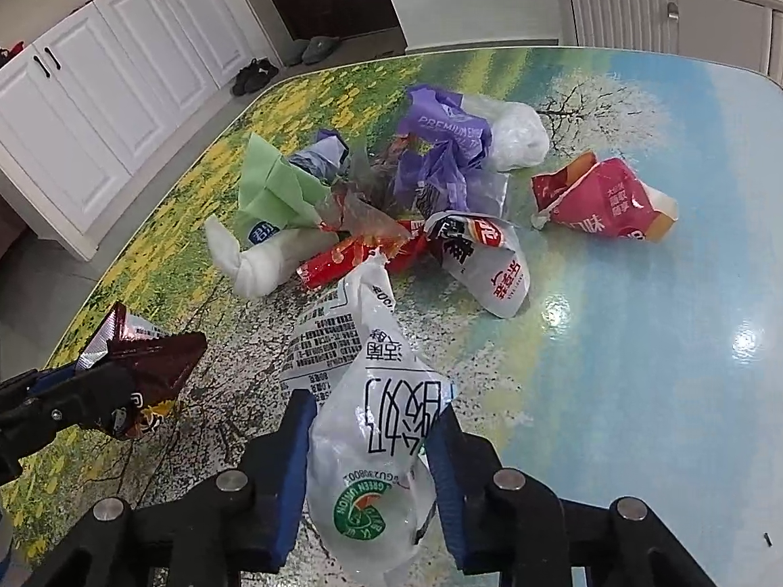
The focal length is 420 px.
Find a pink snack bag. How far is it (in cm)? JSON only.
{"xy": [591, 197], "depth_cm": 16.5}
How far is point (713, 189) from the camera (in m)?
0.168
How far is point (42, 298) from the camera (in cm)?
160.5
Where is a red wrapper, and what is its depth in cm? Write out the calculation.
Pixel: (328, 267)
Endpoints: (299, 277), (426, 237)
Span in the image = sqrt((426 - 299)**2 + (277 - 237)**2) = 133 px
Physical span ~ 6.6 cm
Depth = focal length * physical span / span in the image = 420 * 6.6 / 133 = 20.8 cm
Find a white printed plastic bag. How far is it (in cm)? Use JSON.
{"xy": [381, 398], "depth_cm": 10.9}
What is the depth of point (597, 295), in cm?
16.5
